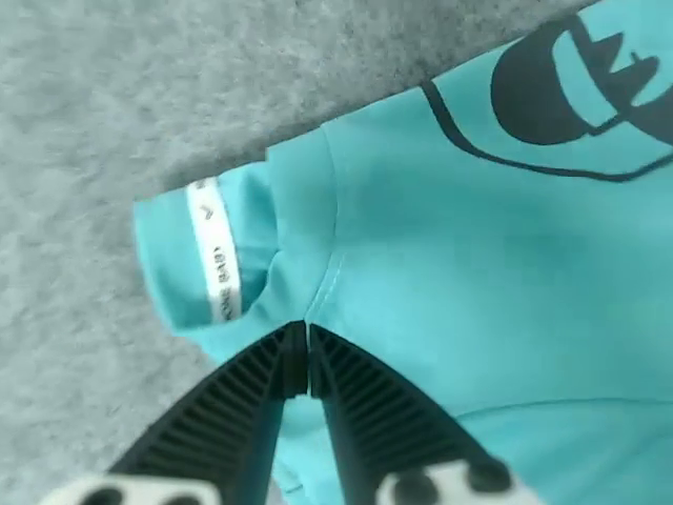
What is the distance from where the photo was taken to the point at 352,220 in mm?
159

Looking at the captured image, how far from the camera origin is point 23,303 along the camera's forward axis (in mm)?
195

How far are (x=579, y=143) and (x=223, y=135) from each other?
0.407ft

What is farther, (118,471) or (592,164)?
(592,164)

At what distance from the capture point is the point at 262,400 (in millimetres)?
101

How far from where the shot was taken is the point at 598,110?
0.159m

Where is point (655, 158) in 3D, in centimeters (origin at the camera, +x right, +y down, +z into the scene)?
(10.4, -3.1, 15.4)

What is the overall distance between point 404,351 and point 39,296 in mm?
148

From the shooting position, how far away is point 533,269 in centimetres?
15.5

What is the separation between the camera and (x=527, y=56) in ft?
0.525

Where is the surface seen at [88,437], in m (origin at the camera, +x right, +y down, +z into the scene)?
(-0.103, 0.077, 0.200)

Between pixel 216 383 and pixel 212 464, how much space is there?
2.3 cm

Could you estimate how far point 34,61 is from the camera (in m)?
0.185

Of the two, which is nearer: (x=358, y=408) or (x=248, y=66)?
(x=358, y=408)

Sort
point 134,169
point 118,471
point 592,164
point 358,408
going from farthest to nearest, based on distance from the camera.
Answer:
1. point 134,169
2. point 592,164
3. point 358,408
4. point 118,471

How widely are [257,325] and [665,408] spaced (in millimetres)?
137

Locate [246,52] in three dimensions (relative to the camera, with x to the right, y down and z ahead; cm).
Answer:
(-3.2, -7.4, 17.4)

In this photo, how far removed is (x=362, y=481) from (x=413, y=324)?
82 millimetres

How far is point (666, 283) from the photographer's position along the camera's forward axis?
151 millimetres

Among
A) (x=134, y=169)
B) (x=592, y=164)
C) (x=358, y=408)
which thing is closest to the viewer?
(x=358, y=408)

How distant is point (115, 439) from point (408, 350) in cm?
13.0

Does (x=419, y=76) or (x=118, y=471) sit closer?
(x=118, y=471)

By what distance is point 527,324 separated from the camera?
0.512 ft
